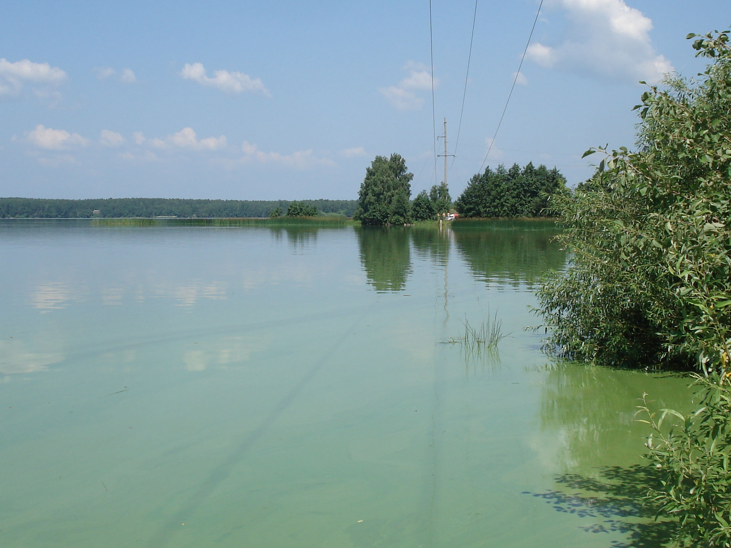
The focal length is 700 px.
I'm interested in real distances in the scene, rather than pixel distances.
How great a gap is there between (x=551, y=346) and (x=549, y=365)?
5.06 ft

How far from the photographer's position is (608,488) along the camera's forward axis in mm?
7819

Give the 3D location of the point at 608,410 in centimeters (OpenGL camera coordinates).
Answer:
(384, -214, -1096)

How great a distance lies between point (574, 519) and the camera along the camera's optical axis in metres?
7.10

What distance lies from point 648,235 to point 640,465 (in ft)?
10.4

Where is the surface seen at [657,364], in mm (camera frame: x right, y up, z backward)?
(5602, -1719, -13224)

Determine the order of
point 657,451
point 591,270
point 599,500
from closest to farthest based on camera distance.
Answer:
point 657,451
point 599,500
point 591,270

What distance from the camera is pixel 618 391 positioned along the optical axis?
12005 millimetres

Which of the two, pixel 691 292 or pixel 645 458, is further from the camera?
pixel 645 458

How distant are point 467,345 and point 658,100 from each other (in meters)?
10.1

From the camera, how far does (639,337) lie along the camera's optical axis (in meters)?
13.3

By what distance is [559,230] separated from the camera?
71.7m

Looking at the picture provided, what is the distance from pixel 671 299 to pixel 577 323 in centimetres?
324

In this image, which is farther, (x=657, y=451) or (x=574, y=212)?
(x=574, y=212)

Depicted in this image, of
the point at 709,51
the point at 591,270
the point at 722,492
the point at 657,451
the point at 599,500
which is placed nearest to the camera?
the point at 722,492

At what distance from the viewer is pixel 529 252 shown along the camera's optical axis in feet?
143

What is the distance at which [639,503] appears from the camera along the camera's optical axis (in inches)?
288

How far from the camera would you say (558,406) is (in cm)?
1132

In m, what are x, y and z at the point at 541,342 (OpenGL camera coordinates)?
(4.16, -1.61, -16.42)

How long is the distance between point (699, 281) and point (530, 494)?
12.7 ft

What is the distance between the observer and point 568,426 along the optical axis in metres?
10.2

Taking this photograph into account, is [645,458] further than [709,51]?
Yes

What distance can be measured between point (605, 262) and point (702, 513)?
8.74 m
